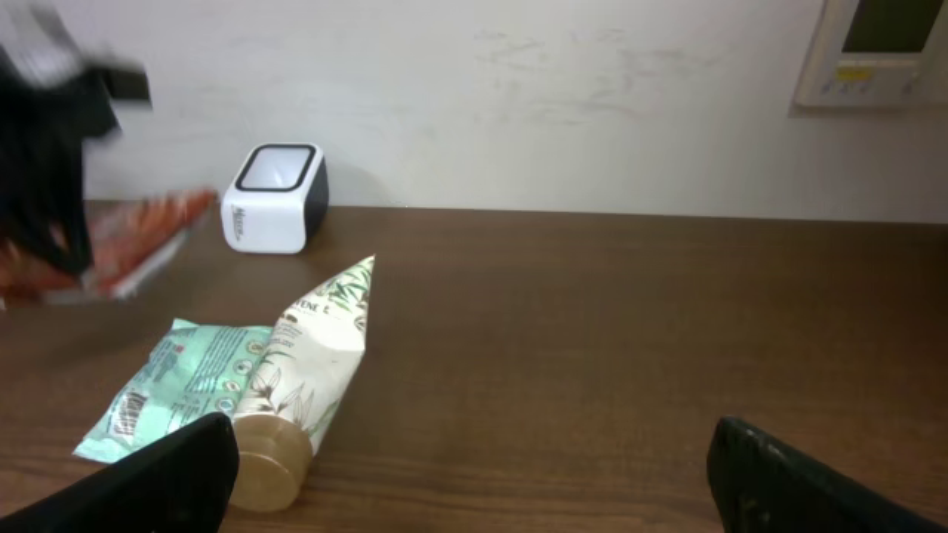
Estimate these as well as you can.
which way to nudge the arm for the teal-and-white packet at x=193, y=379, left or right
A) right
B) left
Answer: B
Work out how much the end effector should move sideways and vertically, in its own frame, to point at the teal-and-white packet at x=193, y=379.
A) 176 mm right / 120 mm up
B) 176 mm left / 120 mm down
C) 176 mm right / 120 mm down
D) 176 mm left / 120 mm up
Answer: B
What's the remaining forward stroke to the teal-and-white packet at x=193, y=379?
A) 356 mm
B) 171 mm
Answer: B
